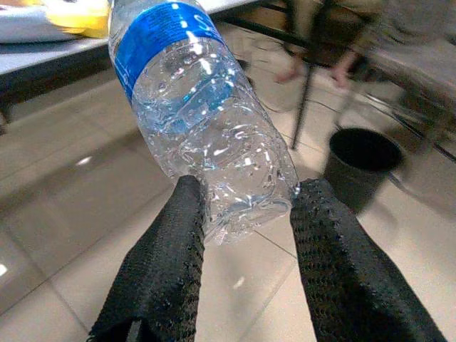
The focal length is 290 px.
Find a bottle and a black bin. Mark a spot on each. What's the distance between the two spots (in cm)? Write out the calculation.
Bottle: pixel (206, 128), depth ≈ 10.7 cm
Black bin: pixel (361, 174), depth ≈ 82.1 cm
Gap in the image plane ≈ 39.0 cm
Depth gap = 82.1 - 10.7 = 71.4 cm
Straight-line distance = √(gap in the image plane² + depth gap²) = √(39.0² + 71.4²) = 81.4 cm
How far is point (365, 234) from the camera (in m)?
0.072
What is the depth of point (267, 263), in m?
0.861
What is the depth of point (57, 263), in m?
0.856
